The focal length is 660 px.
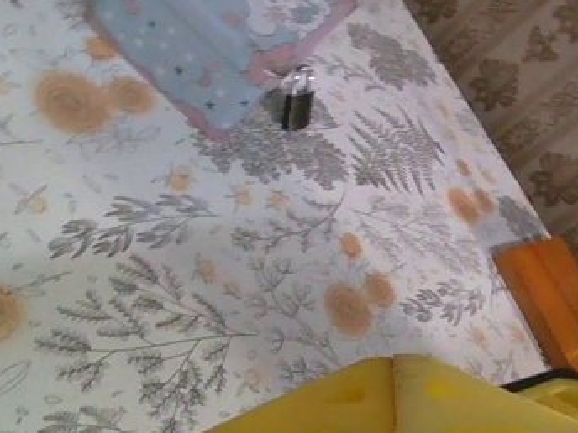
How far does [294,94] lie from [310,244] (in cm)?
11.8

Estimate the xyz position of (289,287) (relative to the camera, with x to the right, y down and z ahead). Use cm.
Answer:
(0.2, 4.5, 43.5)

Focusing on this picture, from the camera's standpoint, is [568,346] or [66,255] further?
[568,346]

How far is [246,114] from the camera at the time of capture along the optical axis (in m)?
0.497

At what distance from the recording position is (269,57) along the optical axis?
1.379 ft

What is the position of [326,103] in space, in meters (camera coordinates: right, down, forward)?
(0.033, -0.099, 0.568)

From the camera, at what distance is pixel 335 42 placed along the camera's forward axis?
0.633 meters

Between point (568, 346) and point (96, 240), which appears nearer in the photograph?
point (96, 240)

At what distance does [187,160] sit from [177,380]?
0.479 ft

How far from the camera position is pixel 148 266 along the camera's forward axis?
38.2 centimetres

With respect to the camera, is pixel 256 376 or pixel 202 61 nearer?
pixel 256 376

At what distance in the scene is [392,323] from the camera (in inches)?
18.67

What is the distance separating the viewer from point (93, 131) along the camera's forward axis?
0.408 meters

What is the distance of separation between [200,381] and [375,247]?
19.1 cm

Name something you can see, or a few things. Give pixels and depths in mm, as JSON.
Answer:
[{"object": "tiny padlock", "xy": [293, 99], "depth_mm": 501}]

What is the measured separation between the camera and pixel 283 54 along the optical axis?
0.430 meters

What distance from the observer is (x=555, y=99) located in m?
0.720

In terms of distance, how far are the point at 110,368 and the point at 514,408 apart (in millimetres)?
293
